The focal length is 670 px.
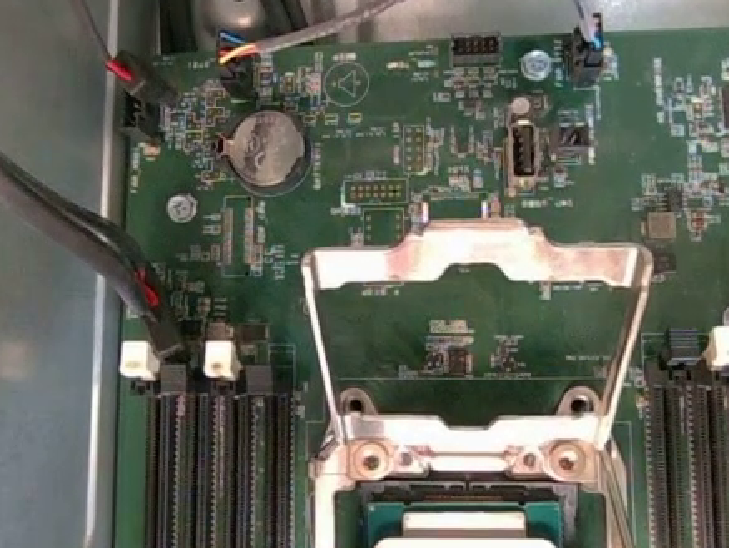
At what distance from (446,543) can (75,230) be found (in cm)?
10.3

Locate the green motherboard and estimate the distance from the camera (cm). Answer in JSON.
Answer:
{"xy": [401, 124], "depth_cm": 17.4}

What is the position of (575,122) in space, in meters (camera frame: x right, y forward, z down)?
(0.054, 0.168, -0.039)

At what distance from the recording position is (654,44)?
16.8 centimetres

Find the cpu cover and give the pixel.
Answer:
(468, 262)

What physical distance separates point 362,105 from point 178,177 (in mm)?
53

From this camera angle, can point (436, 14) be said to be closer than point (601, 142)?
No

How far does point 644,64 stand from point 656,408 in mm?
87

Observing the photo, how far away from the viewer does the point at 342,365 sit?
0.17 m

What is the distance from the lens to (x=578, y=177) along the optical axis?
6.56 inches

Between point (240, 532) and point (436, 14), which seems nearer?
point (240, 532)

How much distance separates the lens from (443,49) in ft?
0.57

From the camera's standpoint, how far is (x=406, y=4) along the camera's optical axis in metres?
0.19

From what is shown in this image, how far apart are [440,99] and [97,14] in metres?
0.09

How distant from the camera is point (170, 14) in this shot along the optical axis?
0.20m

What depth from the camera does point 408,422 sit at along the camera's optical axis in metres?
0.15

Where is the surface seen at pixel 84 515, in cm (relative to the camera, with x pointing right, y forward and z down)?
(-6.8, 16.2, 5.9)

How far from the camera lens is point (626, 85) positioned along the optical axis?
16.8 centimetres
